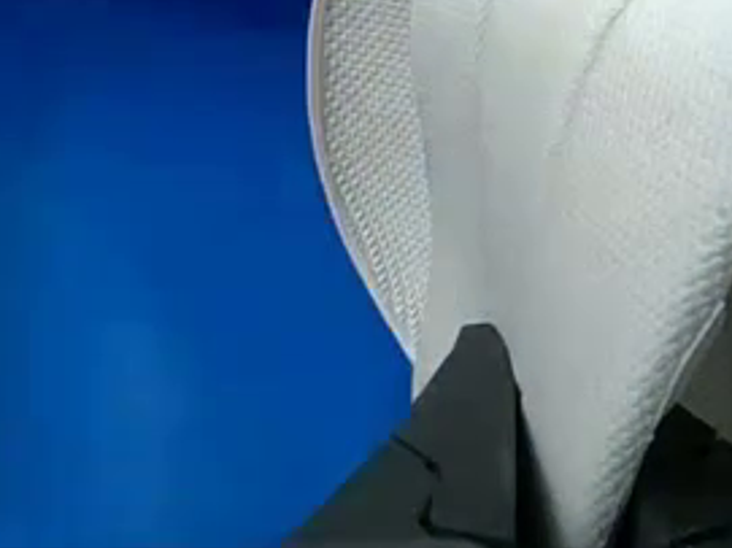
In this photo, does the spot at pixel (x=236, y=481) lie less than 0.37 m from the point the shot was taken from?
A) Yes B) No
B) No
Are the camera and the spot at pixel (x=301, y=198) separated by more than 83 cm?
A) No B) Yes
A) No
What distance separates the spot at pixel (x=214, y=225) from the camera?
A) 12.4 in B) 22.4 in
B) 22.4 in
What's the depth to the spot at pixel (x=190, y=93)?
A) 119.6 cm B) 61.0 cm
B) 61.0 cm
